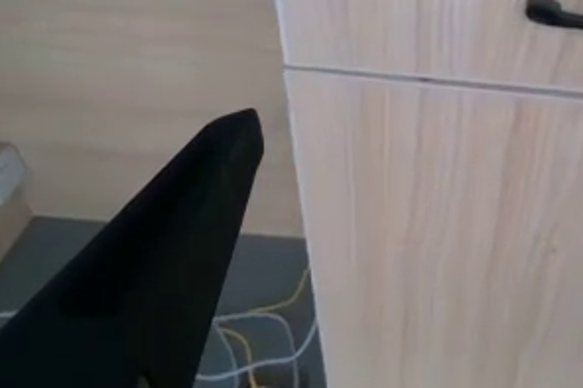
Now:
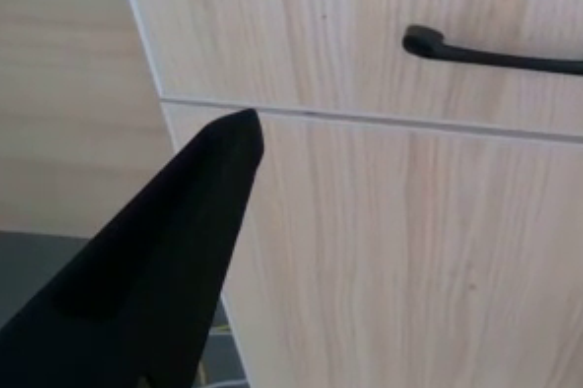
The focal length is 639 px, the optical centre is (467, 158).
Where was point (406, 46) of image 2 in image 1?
[526, 14]
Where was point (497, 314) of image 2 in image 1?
[571, 278]
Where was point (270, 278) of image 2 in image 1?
[358, 244]
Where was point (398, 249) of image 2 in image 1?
[486, 213]
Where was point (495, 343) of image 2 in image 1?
[565, 307]
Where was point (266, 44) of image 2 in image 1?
[394, 13]
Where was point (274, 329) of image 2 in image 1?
[354, 296]
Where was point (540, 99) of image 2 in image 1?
out of view
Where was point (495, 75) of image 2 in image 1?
out of view
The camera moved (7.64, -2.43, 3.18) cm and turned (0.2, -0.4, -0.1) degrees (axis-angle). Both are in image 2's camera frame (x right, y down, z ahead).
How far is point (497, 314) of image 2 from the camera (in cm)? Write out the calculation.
Same point in image 1: (571, 278)
Lens distortion: small
With the camera's turn undone = (571, 278) rotated by (-0.2, 0.4, 0.1) degrees = (575, 281)
Disparity in x = 575 − 497 = 78 px
Pixels from centre = 575 − 467 = 108 px
Depth = (focal length × move right − pixels from centre × move ahead) ÷ disparity = (639 × 7.64 − 108 × 3.18) ÷ 78 = (4881.96 − 343.44) ÷ 78 = 4538.52 ÷ 78 = 58.2 cm
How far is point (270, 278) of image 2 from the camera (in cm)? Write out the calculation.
Same point in image 1: (358, 244)
Lens distortion: small
With the camera's turn undone = (358, 244) rotated by (-0.2, 0.4, 0.1) degrees = (362, 246)
Disparity in x = 362 − 270 = 92 px
Pixels from centre = 362 − 467 = -105 px
Depth = (focal length × move right − pixels from centre × move ahead) ÷ disparity = (639 × 7.64 − (-105) × 3.18) ÷ 92 = (4881.96 − (-333.9)) ÷ 92 = 5215.86 ÷ 92 = 56.7 cm
